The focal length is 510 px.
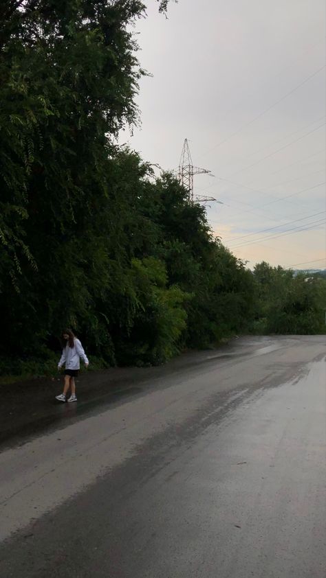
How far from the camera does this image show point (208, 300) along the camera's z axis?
99.1 ft

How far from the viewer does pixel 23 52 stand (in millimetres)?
10625

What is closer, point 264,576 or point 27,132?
point 264,576

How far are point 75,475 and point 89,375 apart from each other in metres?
9.43

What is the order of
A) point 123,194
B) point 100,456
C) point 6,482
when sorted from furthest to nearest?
point 123,194 → point 100,456 → point 6,482

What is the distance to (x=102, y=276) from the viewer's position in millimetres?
13648

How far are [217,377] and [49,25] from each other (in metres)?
10.0

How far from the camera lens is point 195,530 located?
13.9ft

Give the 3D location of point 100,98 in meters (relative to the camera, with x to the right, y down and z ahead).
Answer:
(-1.36, -4.12, 10.91)

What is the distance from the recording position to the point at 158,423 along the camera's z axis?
8281 millimetres

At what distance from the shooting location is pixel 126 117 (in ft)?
40.3

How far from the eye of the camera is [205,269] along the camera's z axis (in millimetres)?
31922

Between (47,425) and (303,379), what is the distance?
8.12 m

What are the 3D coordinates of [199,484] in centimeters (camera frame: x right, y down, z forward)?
(39, 208, 536)

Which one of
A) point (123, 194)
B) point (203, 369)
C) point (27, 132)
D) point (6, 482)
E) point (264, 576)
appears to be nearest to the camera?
point (264, 576)

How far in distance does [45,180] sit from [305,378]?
8780mm

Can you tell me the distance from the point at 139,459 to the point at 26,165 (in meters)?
5.79

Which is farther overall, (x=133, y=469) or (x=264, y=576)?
(x=133, y=469)

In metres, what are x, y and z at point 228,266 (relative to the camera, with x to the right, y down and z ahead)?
(5.06, -1.77, 38.94)

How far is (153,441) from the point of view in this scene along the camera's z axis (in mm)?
7172

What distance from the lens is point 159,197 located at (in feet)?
90.4

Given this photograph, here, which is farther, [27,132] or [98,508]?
[27,132]

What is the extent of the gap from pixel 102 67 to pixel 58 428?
758cm
